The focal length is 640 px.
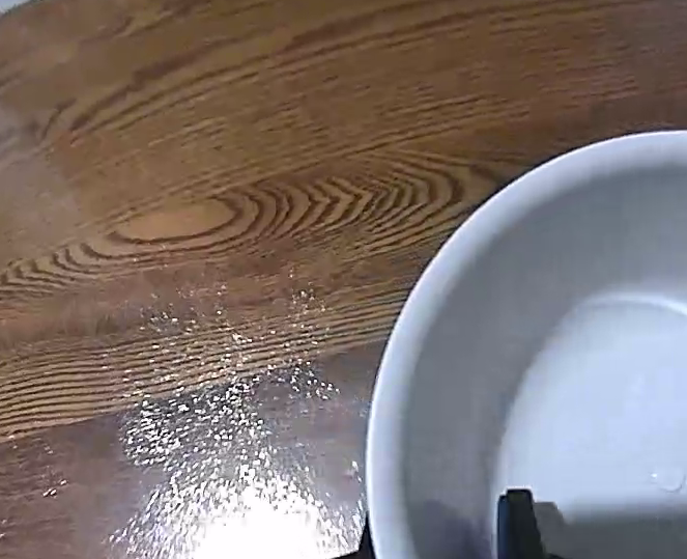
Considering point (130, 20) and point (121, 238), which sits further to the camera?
point (130, 20)

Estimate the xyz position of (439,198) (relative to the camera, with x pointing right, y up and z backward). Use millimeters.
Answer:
(35, 30, -234)

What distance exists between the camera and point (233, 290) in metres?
0.231

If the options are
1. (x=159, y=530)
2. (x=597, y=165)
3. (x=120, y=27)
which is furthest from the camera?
(x=120, y=27)

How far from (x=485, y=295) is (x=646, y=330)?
0.044 metres

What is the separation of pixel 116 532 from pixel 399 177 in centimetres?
16.5

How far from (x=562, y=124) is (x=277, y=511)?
0.182 m

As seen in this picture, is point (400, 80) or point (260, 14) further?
point (260, 14)

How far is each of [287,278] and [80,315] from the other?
0.290 ft

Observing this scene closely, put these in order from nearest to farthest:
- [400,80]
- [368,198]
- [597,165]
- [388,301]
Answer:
[597,165], [388,301], [368,198], [400,80]

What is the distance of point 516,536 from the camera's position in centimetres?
9.5

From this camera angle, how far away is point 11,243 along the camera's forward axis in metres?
0.271

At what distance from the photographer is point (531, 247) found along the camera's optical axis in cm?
11.1

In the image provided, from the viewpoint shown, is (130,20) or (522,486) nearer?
(522,486)

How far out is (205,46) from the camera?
1.020ft

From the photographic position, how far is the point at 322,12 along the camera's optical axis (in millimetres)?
307

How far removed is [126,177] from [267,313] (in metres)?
0.105

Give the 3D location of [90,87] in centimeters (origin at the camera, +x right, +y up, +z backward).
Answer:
(-14.0, 10.5, -31.6)

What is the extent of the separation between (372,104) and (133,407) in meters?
0.155

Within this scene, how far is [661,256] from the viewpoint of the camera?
120mm

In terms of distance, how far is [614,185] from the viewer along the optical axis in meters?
0.106

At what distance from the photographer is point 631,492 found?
0.119m

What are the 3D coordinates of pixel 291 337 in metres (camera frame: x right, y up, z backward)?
(-0.018, -0.019, -0.217)
